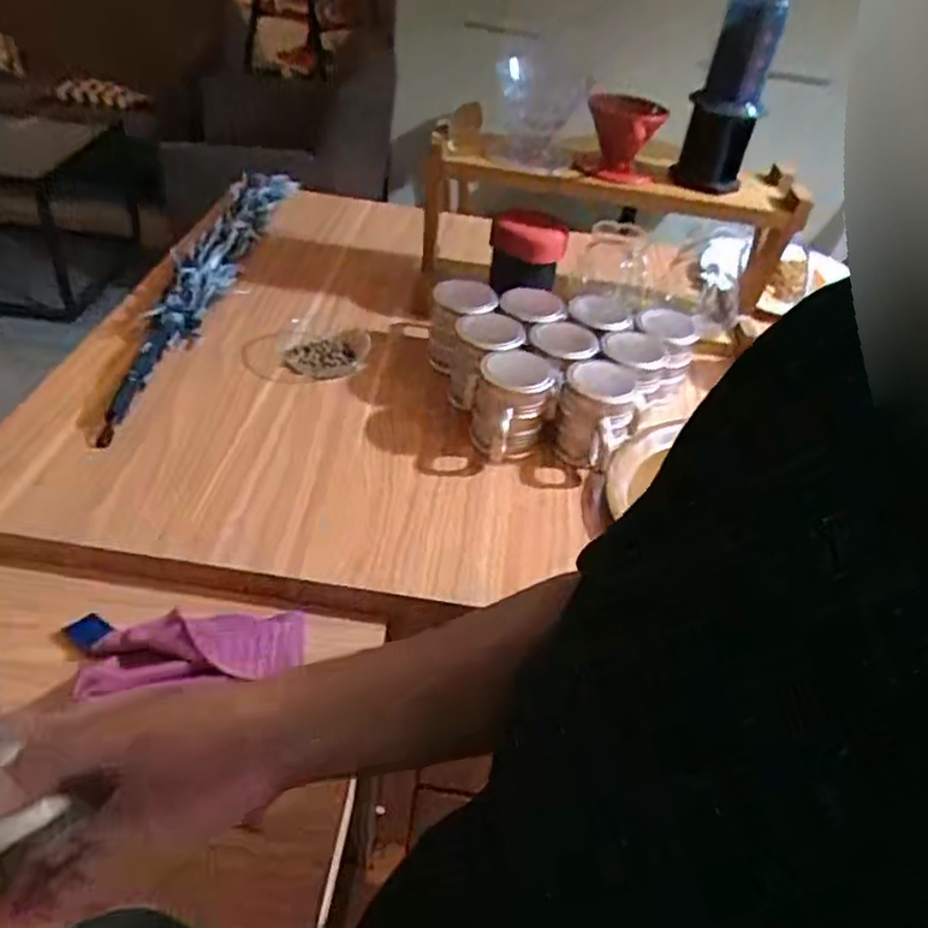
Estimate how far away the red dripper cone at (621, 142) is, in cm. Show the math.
Endpoints: (631, 95), (612, 182)
True size: about 10.2 cm
Size in the image = sqrt((631 - 612)^2 + (182 - 95)^2) = 89 px
Focal length: about 740 px
Depth = focal length * true size / size in the image = 740 * 10.2 / 89 = 84.8 cm
